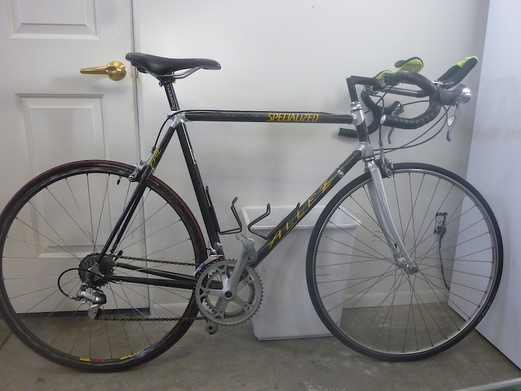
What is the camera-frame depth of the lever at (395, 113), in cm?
140.3
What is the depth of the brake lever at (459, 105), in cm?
101.5
